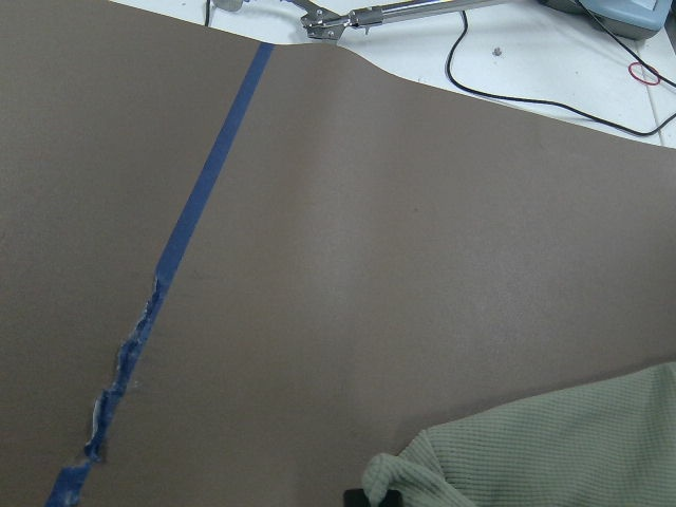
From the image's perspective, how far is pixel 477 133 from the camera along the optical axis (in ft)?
1.102

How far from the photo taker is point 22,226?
242 millimetres

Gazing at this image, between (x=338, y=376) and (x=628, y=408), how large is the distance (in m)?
0.148

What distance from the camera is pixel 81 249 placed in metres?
0.241

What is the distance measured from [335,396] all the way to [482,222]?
0.141 meters

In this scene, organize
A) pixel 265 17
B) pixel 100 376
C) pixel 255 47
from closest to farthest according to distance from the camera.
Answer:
pixel 100 376, pixel 255 47, pixel 265 17

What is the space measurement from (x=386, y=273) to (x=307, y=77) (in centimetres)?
15.7

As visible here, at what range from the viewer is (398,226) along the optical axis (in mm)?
282

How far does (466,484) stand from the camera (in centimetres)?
21.1

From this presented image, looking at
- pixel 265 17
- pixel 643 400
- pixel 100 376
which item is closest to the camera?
pixel 100 376

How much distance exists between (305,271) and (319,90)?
0.142 metres

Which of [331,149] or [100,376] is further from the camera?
[331,149]

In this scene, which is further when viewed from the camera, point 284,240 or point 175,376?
point 284,240

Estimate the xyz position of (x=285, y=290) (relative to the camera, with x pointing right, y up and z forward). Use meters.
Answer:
(-0.027, -0.018, 0.248)

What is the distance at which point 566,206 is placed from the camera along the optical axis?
1.028 ft

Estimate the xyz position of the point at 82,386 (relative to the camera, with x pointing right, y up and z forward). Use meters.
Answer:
(-0.108, -0.055, 0.208)

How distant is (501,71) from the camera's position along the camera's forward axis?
559 mm

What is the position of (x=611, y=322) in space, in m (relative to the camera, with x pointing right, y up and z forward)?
(0.151, -0.037, 0.271)

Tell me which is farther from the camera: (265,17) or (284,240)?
(265,17)

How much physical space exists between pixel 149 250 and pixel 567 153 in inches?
10.98

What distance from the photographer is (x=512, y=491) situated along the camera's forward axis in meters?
0.215

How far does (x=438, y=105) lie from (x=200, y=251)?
0.651 feet

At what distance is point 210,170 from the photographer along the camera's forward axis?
28.0 cm
